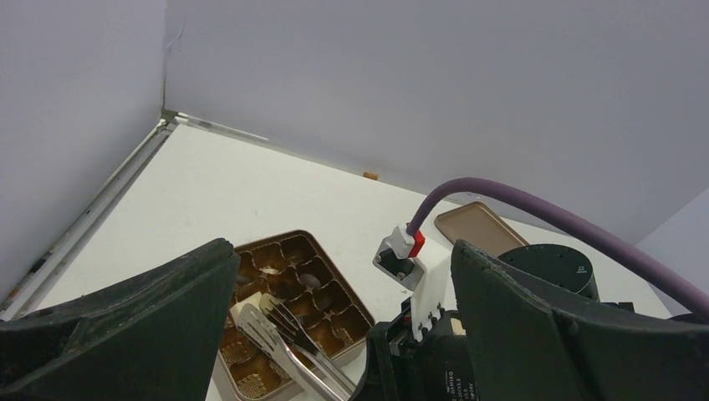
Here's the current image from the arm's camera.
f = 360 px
**Sideways distance, fingertips to the tray at pixel (284, 256)? I need it in inches. A rough figure will do. Say it as you would aloud.**
Left: four inches.

**5 inches forward along the gripper axis — would that still leave it short of the tray at pixel (284, 256)?**
Yes.

